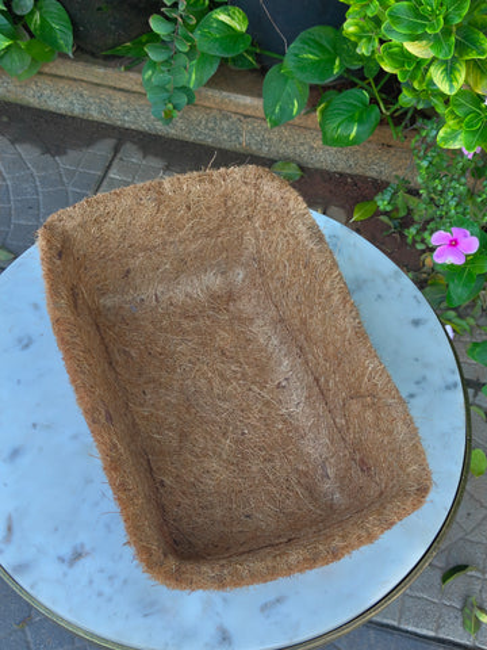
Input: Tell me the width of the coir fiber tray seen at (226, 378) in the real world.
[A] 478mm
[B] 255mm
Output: B
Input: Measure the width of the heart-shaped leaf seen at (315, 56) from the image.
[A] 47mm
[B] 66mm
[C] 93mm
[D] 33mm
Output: B
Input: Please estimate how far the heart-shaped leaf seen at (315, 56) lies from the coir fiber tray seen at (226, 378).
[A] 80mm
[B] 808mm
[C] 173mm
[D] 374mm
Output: D
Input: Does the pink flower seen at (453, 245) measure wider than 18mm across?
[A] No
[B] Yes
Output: B
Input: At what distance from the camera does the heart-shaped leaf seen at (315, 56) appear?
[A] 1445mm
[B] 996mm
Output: B
